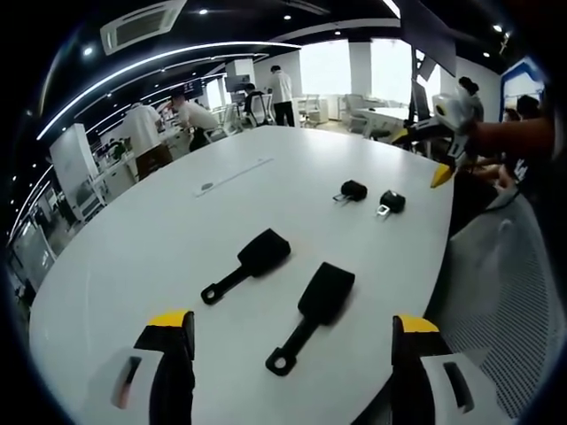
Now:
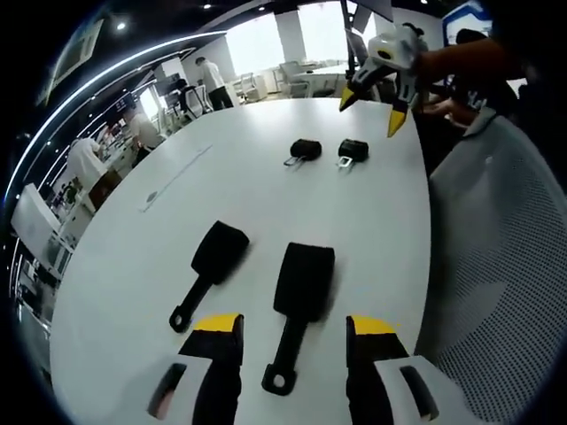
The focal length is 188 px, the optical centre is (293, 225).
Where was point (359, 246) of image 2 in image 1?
[374, 280]
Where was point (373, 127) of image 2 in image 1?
[415, 182]
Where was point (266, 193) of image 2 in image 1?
[312, 218]
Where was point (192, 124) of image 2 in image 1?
[254, 131]
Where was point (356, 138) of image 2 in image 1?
[398, 191]
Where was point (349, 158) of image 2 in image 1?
[387, 208]
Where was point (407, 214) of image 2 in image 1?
[420, 266]
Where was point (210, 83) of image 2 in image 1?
[277, 94]
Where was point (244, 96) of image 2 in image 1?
[305, 115]
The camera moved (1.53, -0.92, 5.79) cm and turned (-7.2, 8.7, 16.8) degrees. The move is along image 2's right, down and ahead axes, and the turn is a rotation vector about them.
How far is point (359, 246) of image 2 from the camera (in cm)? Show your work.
Same point in image 1: (374, 280)
Lens distortion: too large to triangulate
Depth by eye ≈ 21.2 cm
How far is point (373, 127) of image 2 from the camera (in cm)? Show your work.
Same point in image 1: (415, 182)
Lens distortion: too large to triangulate
Depth by eye ≈ 39.8 cm
